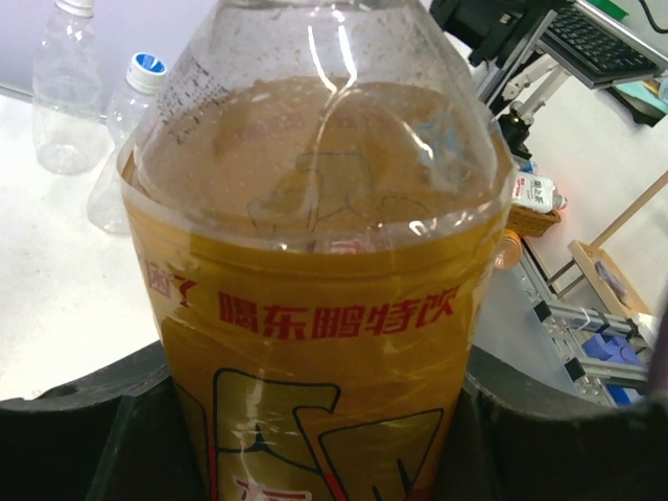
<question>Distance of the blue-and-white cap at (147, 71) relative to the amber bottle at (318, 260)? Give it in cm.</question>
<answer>Around 41 centimeters, point to point.</answer>
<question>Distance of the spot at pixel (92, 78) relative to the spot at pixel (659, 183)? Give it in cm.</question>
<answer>Around 238 centimeters, point to point.</answer>
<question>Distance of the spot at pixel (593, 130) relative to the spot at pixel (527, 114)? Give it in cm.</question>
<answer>Around 134 centimeters, point to point.</answer>
